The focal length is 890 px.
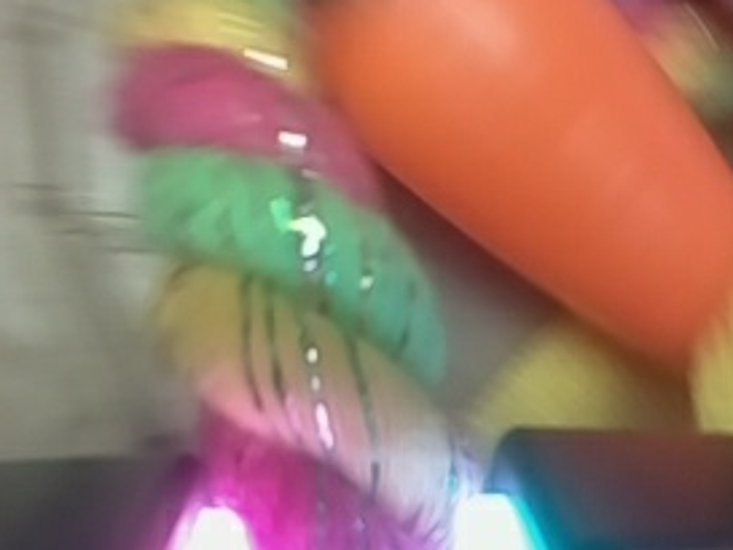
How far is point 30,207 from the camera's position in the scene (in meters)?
0.112

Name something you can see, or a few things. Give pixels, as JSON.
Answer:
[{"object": "carrot", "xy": [535, 122]}, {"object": "rope", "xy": [291, 350]}]

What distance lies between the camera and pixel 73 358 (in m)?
0.115

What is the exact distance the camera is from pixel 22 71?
0.110m

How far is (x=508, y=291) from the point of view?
12.3cm
